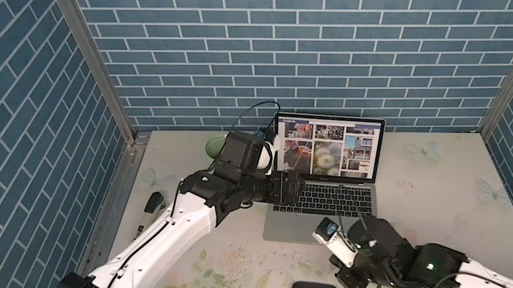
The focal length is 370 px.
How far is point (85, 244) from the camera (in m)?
1.02
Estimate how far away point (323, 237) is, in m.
0.67
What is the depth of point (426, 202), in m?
1.06
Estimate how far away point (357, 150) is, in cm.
104.4
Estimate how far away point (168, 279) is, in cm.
91.3
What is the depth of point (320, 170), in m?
1.08
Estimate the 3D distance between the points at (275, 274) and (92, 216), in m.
0.55
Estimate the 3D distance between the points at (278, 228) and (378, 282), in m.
0.43
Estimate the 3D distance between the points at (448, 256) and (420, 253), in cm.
3.9
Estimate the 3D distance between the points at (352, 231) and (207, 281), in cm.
47.3
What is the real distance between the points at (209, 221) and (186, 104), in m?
0.72
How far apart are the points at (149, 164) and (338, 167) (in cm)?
58.6
